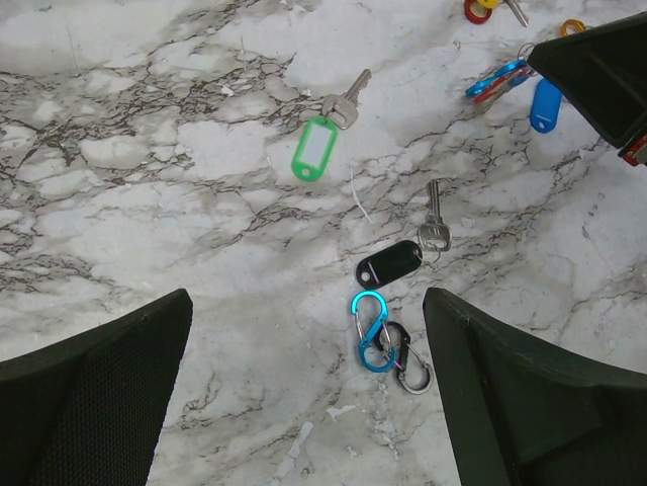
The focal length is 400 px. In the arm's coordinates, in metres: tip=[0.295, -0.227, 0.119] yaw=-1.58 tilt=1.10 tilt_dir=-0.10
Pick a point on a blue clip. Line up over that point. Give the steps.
Blue clip: at (380, 323)
Spot straight below the gripper: (284, 313)
Error right in the picture ≈ 0.059 m
Error up in the picture ≈ -0.006 m
Picture right, in the arm's axes = (cos(yaw), sin(yaw)) = (cos(-1.58), sin(-1.58)) = (-0.009, -1.000)
Picture up, in the arm's axes = (-sin(yaw), cos(yaw)) = (1.000, -0.009)
Move = error right * picture right + error up * picture up = 0.059 * (-0.009, -1.000) + (-0.006) * (1.000, -0.009) = (-0.007, -0.059) m
New position = tip + move = (0.295, -0.227) + (-0.007, -0.059) = (0.288, -0.286) m
Distance to move = sqrt((-0.007)^2 + (-0.059)^2) = 0.059 m
Lined up before moving (within 0.02 m)? 0.059 >= 0.02, so no
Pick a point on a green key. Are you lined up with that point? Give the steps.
Green key: at (317, 139)
Spot straight below the gripper: (284, 313)
Error right in the picture ≈ 0.021 m
Error up in the picture ≈ 0.118 m
Picture right, in the arm's axes = (cos(yaw), sin(yaw)) = (cos(-1.58), sin(-1.58)) = (-0.009, -1.000)
Picture up, in the arm's axes = (-sin(yaw), cos(yaw)) = (1.000, -0.009)
Move = error right * picture right + error up * picture up = 0.021 * (-0.009, -1.000) + 0.118 * (1.000, -0.009) = (0.118, -0.022) m
New position = tip + move = (0.295, -0.227) + (0.118, -0.022) = (0.413, -0.249) m
Distance to move = sqrt(0.118^2 + (-0.022)^2) = 0.120 m
Lined up (within 0.02 m)? 0.120 >= 0.02, so no
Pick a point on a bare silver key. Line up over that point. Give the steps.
Bare silver key: at (435, 235)
Spot straight below the gripper: (284, 313)
Error right in the picture ≈ 0.104 m
Error up in the picture ≈ 0.054 m
Picture right, in the arm's axes = (cos(yaw), sin(yaw)) = (cos(-1.58), sin(-1.58)) = (-0.009, -1.000)
Picture up, in the arm's axes = (-sin(yaw), cos(yaw)) = (1.000, -0.009)
Move = error right * picture right + error up * picture up = 0.104 * (-0.009, -1.000) + 0.054 * (1.000, -0.009) = (0.053, -0.104) m
New position = tip + move = (0.295, -0.227) + (0.053, -0.104) = (0.348, -0.331) m
Distance to move = sqrt(0.053^2 + (-0.104)^2) = 0.117 m
Lined up before moving (within 0.02 m)? 0.117 >= 0.02, so no
